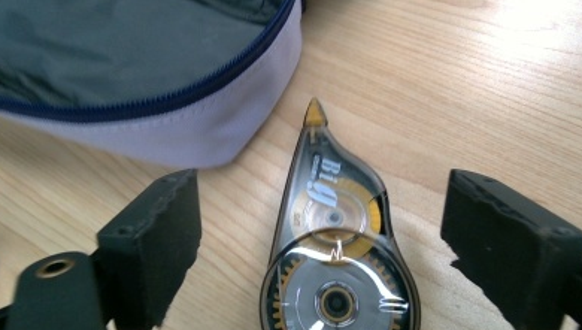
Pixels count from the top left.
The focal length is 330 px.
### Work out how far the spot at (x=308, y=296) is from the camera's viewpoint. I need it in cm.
It's about 9.0 cm away.

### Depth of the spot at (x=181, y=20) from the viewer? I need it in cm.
Estimated at 16.7 cm.

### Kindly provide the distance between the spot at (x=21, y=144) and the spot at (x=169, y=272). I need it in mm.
About 131 mm, straight-line.

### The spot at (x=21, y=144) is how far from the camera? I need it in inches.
6.0 in or so.

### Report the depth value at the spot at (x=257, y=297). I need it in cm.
The depth is 11.4 cm.

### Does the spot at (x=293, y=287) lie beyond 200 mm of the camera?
no

